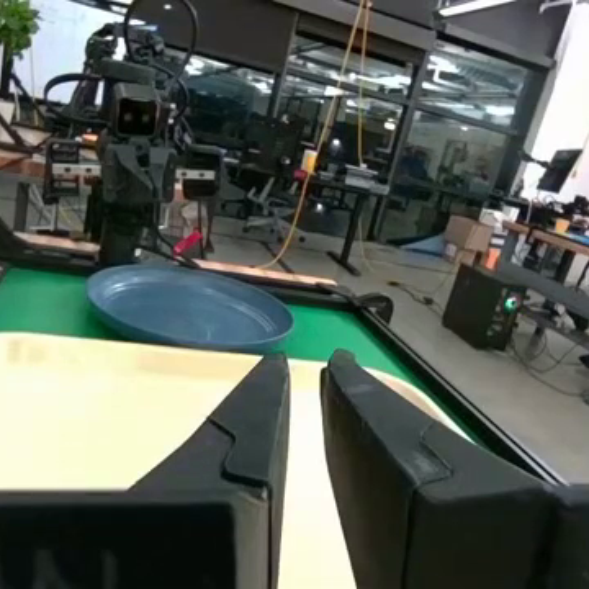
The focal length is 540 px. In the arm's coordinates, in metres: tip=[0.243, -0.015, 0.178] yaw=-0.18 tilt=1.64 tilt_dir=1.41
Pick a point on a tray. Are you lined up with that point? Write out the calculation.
Tray: at (30, 411)
Spot straight below the gripper: below the image
Offset right in the image ≈ -0.153 m
Offset up in the image ≈ 0.269 m
Image right, in the arm's axes = (cos(yaw), sin(yaw)) = (cos(-0.18), sin(-0.18)) = (0.984, -0.179)
Image up, in the arm's axes = (-sin(yaw), cos(yaw)) = (0.179, 0.984)
Move = offset right × image right + offset up × image up = -0.153 × (0.984, -0.179) + 0.269 × (0.179, 0.984) = (-0.102, 0.292) m
Goal = tip + move = (0.243, -0.015) + (-0.102, 0.292) = (0.141, 0.277) m
Length of the move = √((-0.102)² + 0.292²) = 0.309 m
Lined up (within 0.02 m)? 0.309 ≥ 0.02, so no
